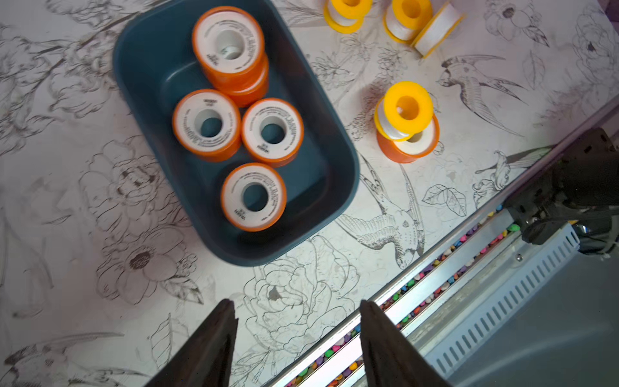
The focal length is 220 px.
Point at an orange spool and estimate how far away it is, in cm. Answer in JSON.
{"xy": [226, 36], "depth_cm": 22.7}
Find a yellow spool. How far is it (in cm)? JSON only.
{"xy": [405, 110], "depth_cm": 25.7}
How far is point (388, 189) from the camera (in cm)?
28.4
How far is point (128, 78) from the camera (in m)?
0.205
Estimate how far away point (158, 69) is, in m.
0.243
